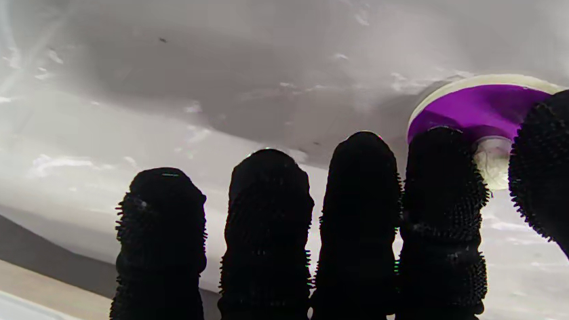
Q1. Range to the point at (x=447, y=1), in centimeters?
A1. 6.8 cm

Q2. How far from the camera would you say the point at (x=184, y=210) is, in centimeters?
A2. 10.7 cm

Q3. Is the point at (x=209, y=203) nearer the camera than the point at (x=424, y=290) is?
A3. No

